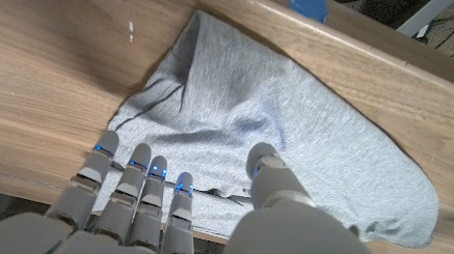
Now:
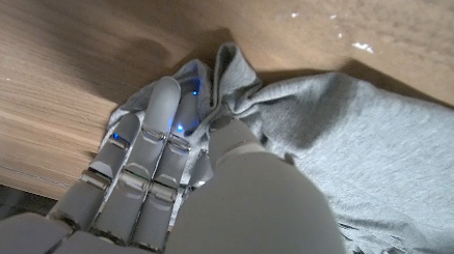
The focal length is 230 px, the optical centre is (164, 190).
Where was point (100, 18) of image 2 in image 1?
[89, 51]
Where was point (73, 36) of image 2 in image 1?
[68, 63]
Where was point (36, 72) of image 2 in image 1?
[38, 87]
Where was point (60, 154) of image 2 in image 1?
[53, 156]
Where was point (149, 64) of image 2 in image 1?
[125, 82]
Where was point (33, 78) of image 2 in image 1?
[34, 92]
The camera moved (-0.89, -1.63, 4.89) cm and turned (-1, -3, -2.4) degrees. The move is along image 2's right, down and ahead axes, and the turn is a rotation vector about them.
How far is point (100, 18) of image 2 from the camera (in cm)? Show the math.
In image 1: (89, 51)
Lens distortion: small, but non-square pixels can throw off triangulation
Depth by eye ≈ 11.5 cm
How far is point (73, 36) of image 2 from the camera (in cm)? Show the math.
In image 1: (68, 63)
Lens distortion: small, but non-square pixels can throw off triangulation
Depth by eye ≈ 12.9 cm
